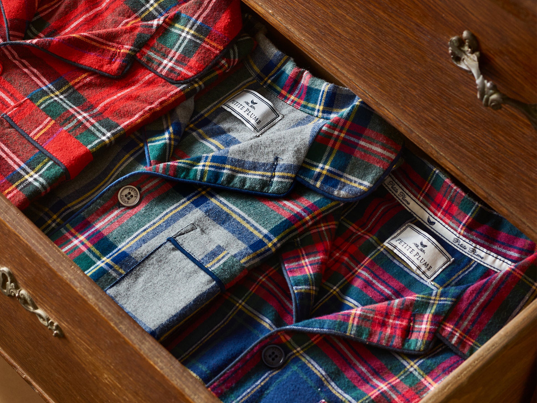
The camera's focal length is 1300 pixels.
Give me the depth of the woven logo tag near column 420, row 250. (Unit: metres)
About 1.095 m.
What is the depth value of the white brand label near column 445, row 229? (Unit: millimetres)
About 1110 mm.
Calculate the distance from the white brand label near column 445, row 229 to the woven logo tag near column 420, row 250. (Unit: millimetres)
About 33 mm.
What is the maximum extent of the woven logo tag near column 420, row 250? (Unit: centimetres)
About 5.2 cm.
